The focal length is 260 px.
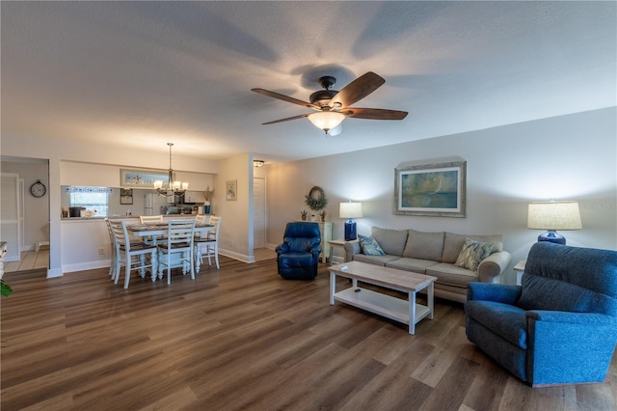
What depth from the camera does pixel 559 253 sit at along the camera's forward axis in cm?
231

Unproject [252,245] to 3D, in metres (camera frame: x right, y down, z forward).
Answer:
(-1.23, 0.87, 5.74)

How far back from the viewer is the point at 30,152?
4.19 m

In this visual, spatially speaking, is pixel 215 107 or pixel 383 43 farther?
pixel 215 107

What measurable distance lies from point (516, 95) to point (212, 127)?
3629mm

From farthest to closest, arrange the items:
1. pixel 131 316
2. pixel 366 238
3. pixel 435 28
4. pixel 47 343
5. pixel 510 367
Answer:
1. pixel 366 238
2. pixel 131 316
3. pixel 47 343
4. pixel 510 367
5. pixel 435 28

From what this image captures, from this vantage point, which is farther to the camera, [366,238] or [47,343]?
[366,238]

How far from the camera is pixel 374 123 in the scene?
356cm

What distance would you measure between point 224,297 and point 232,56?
115 inches

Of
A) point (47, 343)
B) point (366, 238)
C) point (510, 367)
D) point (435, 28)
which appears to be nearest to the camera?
point (435, 28)

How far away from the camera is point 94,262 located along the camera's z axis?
5082 millimetres

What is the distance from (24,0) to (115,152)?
418 centimetres

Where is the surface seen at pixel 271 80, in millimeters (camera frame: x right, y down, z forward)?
(-325, -1093, 2307)

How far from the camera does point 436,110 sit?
10.1 ft

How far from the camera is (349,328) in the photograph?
2744 mm

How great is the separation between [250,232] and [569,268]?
4.87 meters

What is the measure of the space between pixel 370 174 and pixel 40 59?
15.0 ft

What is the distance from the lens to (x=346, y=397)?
1.79m

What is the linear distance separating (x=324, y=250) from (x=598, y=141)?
14.3 ft

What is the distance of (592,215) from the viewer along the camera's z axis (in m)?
3.11

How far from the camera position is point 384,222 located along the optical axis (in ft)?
16.4

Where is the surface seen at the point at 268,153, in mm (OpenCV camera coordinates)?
(-857, -1105, 5648)

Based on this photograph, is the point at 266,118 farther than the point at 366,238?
No
